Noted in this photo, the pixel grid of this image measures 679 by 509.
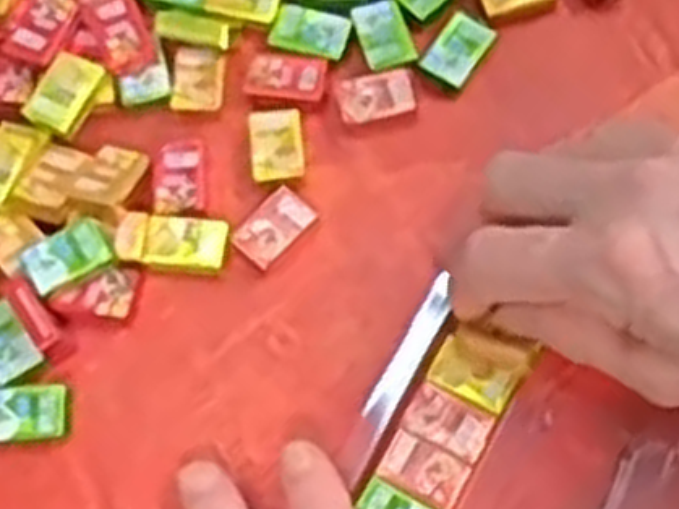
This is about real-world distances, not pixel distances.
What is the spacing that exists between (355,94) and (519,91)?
0.06 m

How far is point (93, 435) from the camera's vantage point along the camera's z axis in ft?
1.33

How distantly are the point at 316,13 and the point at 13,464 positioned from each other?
175 mm

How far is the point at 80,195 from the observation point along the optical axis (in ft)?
1.38

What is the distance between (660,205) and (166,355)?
0.544 feet

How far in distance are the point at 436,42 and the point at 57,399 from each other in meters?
0.17

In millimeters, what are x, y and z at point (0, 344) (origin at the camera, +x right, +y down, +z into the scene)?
(-103, 28, 410)

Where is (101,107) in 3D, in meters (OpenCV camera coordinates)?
(-0.078, -0.048, 0.439)

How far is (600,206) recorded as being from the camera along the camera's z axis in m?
0.34

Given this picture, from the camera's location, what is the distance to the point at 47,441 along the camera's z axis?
1.321ft

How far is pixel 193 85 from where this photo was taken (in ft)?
1.43

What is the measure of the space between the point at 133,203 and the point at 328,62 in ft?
0.26

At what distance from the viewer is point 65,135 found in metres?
0.43

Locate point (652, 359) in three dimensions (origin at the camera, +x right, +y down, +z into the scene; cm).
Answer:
(8.5, 2.8, 33.9)

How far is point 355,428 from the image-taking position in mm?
394

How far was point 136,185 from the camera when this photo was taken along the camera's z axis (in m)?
0.42

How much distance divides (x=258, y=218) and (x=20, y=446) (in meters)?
0.10

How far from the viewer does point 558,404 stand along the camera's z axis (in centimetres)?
38.6
